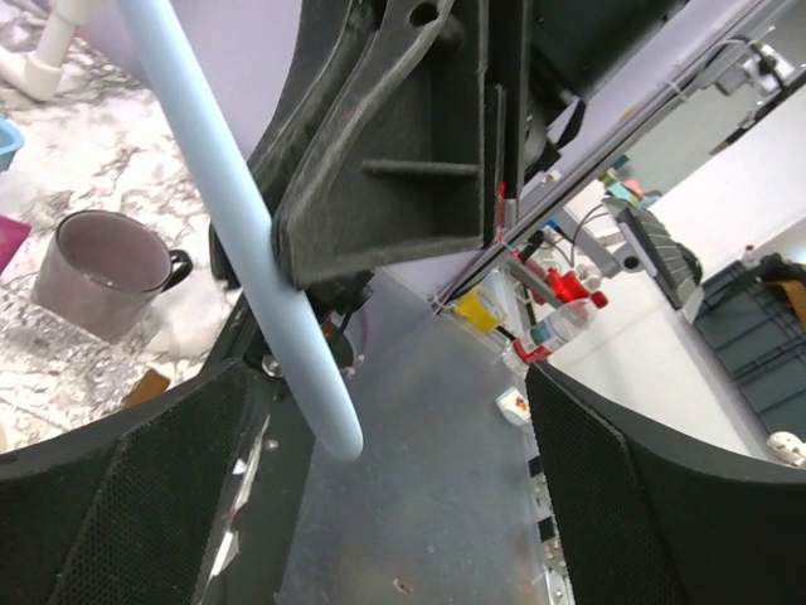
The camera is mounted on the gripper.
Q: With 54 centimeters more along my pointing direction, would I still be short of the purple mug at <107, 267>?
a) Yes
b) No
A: b)
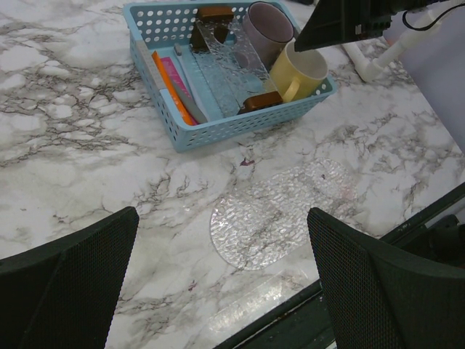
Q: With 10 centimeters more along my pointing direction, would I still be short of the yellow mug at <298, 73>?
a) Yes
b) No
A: a)
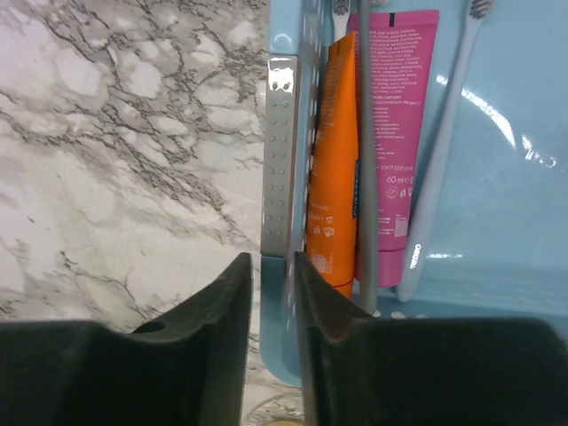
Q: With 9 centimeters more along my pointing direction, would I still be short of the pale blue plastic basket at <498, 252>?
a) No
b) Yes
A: a)
